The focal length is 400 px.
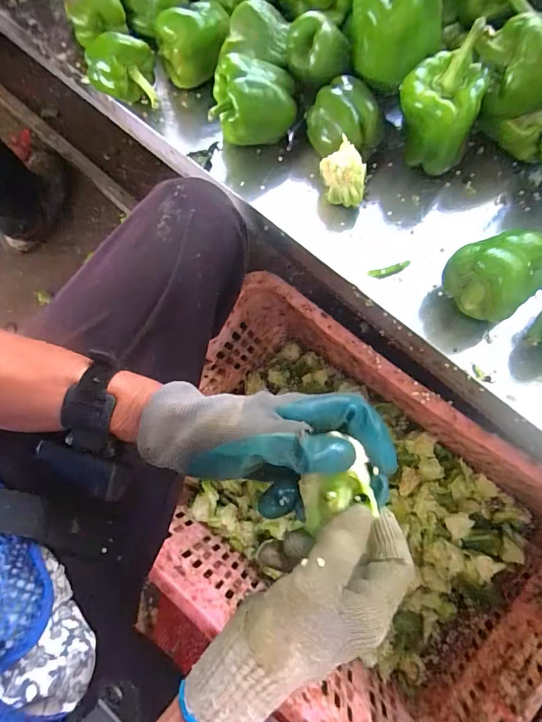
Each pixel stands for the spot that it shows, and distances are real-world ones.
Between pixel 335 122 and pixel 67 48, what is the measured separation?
36.1 cm

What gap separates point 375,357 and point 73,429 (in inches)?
11.62

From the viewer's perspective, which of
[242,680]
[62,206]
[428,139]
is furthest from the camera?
[62,206]

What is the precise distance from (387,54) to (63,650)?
57.9cm

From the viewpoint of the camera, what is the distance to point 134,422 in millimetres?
288

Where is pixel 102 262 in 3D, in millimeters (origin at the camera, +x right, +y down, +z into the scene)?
(-146, -85, 350)

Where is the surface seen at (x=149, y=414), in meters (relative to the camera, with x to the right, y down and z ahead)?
(-0.085, 0.038, 0.283)

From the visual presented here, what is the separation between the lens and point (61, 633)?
30.4cm

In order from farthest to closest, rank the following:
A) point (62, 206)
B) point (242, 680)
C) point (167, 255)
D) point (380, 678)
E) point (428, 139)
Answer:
point (62, 206), point (380, 678), point (428, 139), point (167, 255), point (242, 680)

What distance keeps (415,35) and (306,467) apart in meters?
0.397

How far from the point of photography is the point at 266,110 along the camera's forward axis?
412mm

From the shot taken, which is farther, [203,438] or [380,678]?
[380,678]

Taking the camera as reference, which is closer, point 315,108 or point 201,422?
point 201,422

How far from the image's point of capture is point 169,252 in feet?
1.127

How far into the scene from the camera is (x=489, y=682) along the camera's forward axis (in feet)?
1.496

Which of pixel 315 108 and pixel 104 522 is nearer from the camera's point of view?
pixel 104 522

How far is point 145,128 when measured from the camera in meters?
0.481

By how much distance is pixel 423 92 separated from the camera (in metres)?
0.363

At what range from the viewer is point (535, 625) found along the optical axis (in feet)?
1.489

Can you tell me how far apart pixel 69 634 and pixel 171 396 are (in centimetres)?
20.3

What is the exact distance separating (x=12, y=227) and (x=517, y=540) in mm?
1003

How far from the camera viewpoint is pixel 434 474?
587 millimetres

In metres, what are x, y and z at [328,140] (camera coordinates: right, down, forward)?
(0.060, -0.231, 0.421)
